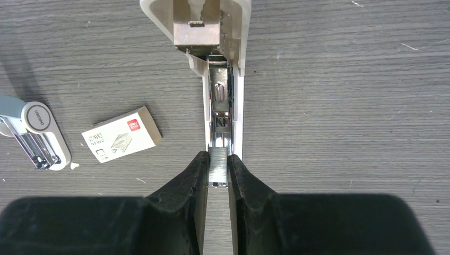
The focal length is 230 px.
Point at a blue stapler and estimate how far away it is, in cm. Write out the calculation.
Location: (34, 135)
Endpoints: (19, 144), (51, 111)
Size in the image = √((51 − 19)² + (144 − 111)²) = 46 px
Real size ≈ 3.6 cm
Depth = focal length × real size ÷ size in the image = 230 × 3.6 ÷ 46 = 18.0 cm
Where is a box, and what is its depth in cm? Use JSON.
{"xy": [121, 134], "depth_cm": 17.8}
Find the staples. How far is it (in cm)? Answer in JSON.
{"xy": [219, 171], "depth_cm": 15.0}
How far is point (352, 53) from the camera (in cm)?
15.8
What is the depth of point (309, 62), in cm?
16.2
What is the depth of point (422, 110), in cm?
17.1
